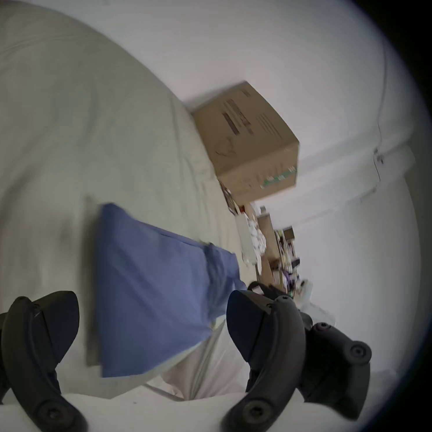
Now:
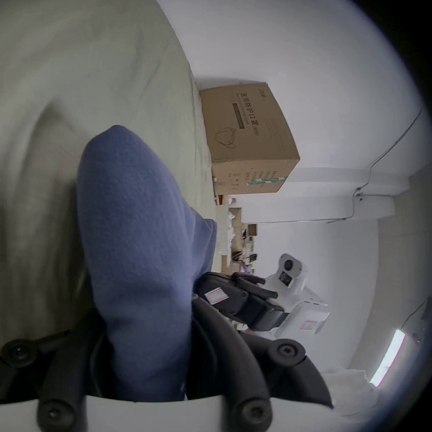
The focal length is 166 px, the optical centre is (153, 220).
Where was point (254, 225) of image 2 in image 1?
[290, 229]
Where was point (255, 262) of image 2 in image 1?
[297, 268]
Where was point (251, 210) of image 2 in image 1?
[282, 213]
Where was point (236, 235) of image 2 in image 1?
[270, 243]
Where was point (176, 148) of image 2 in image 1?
[150, 169]
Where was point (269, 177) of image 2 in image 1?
[279, 172]
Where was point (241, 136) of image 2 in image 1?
[238, 141]
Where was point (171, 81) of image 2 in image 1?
[139, 117]
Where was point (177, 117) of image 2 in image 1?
[150, 145]
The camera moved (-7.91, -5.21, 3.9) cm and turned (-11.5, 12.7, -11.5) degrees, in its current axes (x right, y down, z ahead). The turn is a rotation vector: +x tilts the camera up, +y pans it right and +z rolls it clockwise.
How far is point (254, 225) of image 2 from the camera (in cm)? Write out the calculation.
In image 1: (290, 229)
Lens distortion: too large to triangulate
Depth: about 278.6 cm
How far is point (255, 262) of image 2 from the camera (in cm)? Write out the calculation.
In image 1: (297, 268)
Lens distortion: too large to triangulate
Depth: about 269.7 cm
